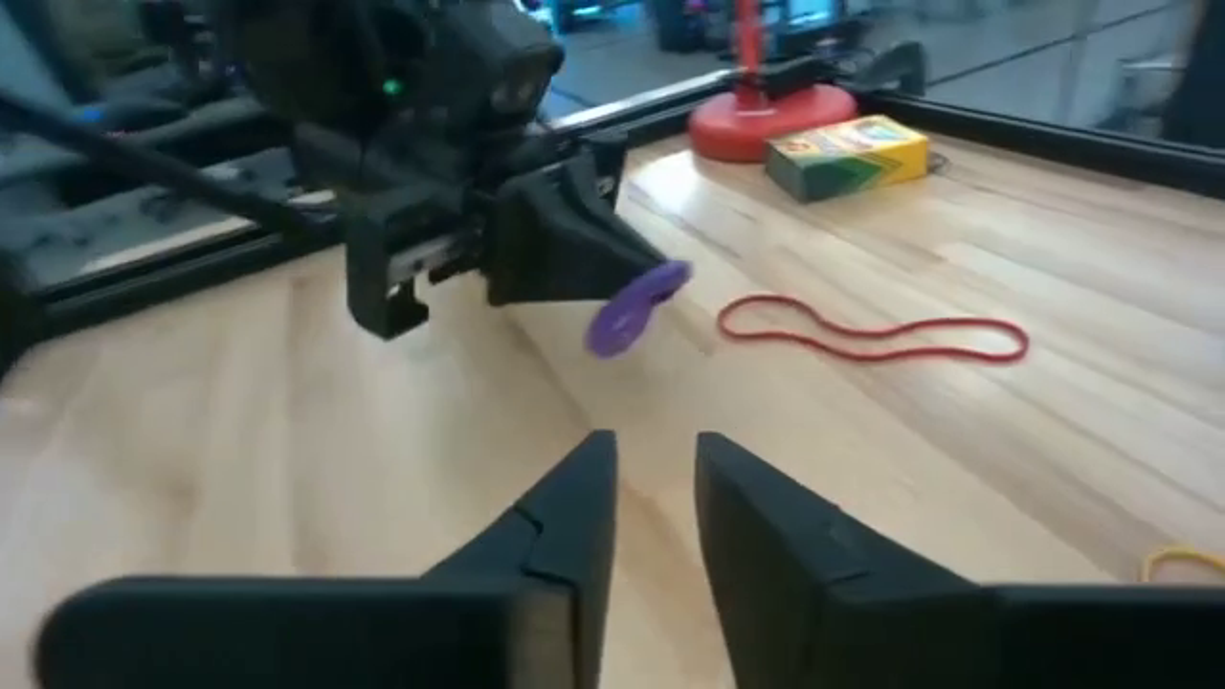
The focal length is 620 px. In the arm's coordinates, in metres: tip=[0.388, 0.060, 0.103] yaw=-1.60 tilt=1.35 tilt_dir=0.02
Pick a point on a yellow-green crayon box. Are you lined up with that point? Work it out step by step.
Yellow-green crayon box: pixel (862, 154)
Where the gripper would land, going straight down: below the image
Offset right in the image ≈ 0.155 m
Offset up in the image ≈ 0.359 m
Image right, in the arm's axes = (cos(yaw), sin(yaw)) = (cos(-1.60), sin(-1.60)) = (-0.029, -1.000)
Image up, in the arm's axes = (-sin(yaw), cos(yaw)) = (1.000, -0.029)
Move = offset right · image right + offset up · image up = 0.155 · (-0.029, -1.000) + 0.359 · (1.000, -0.029) = (0.355, -0.165) m
Goal = tip + move = (0.388, 0.060) + (0.355, -0.165) = (0.743, -0.105) m
Length of the move = √(0.355² + (-0.165)²) = 0.391 m
Lined up (within 0.02 m)? 0.391 ≥ 0.02, so no
